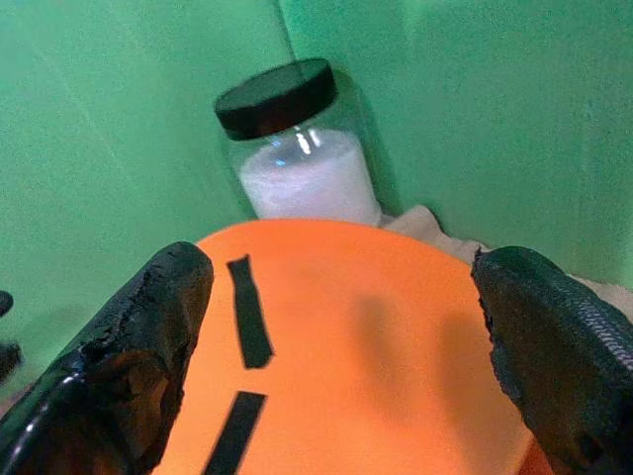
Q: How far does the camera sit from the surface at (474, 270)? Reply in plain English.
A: Roughly 10.3 cm from the viewpoint.
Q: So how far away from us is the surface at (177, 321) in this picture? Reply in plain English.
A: Roughly 7.8 cm from the viewpoint.
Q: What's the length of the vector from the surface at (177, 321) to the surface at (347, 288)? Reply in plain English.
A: They're about 18.1 cm apart.
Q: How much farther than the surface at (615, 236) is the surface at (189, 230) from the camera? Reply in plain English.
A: It's 18.1 cm farther away.
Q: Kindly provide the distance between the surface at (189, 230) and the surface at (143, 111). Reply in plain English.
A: That's roughly 11.9 cm.
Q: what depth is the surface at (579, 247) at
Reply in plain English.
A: 24.6 cm, roughly.
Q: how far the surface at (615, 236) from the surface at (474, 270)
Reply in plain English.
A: Around 17.6 cm, point to point.
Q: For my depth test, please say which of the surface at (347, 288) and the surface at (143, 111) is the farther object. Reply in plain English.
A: My answer is the surface at (143, 111).
